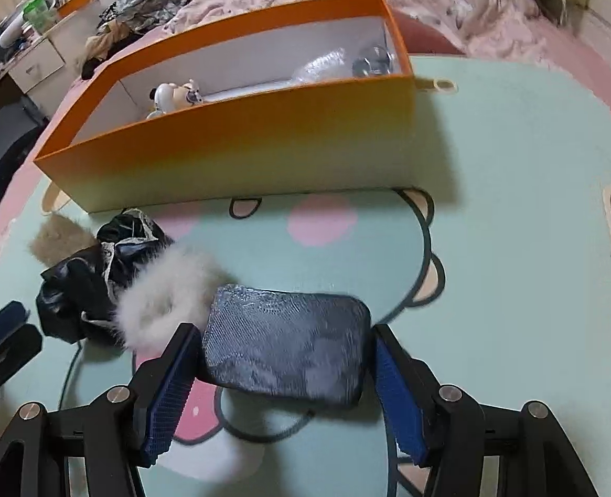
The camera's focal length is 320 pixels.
how about point (x=310, y=351), is it farther than 3 inches from the camera
Return a boolean. Answer: true
For this image, determine the depth of point (x=306, y=102). (in inches) Answer: 4.7 inches
Estimate the distance that separates point (x=472, y=421) and point (x=245, y=161). (in inches) Answer: 5.7 inches
For this image, determine the depth of point (x=472, y=421). (in inches) Answer: 2.5 inches
the depth at point (x=276, y=20) (inches)? Answer: 7.6 inches
How far does the camera sit from point (x=489, y=384) (inches)? Answer: 4.2 inches
